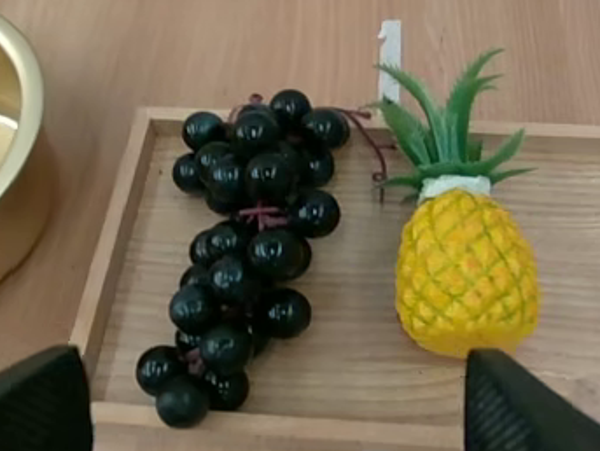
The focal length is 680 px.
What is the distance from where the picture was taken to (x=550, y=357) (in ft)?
0.95

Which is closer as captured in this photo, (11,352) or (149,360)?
(149,360)

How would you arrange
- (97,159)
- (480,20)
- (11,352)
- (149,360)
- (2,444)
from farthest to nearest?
(480,20) > (97,159) > (11,352) > (149,360) > (2,444)

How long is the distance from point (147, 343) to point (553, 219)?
0.650 ft

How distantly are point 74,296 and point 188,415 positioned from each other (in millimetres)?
105

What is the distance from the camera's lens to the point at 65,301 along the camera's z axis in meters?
0.33

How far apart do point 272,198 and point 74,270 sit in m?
0.12

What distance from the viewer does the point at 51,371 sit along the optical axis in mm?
110

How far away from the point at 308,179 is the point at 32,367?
0.715 ft

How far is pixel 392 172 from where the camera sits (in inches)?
13.39

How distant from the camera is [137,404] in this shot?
29.7 cm

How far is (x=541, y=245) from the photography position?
0.31 meters

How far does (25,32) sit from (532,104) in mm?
309

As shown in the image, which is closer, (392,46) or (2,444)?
(2,444)

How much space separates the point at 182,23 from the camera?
418mm

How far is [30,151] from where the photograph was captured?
0.29m

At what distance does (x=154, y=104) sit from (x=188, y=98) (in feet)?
0.06

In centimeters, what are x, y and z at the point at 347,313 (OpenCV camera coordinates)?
(2.2, 4.0, 30.8)

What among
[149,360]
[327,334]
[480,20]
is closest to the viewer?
[149,360]

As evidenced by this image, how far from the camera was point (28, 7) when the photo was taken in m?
0.44

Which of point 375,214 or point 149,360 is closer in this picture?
point 149,360

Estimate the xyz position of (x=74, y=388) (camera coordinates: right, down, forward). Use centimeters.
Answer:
(-3.8, 2.7, 11.8)

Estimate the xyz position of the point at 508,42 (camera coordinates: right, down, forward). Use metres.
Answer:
(0.123, -0.108, 0.387)
